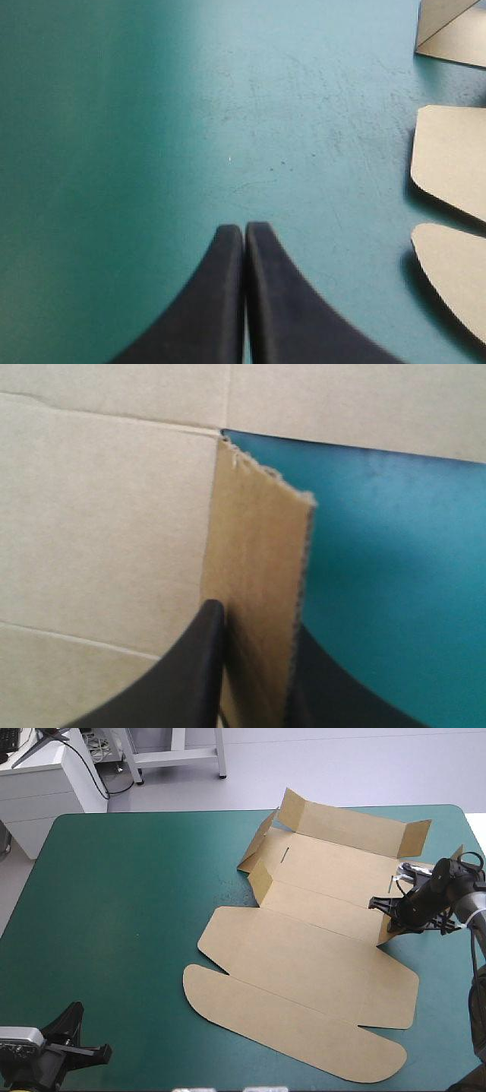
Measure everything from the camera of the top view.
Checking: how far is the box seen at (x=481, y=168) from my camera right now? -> 41.9 centimetres
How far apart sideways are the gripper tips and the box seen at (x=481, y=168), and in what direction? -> 21.4 centimetres right
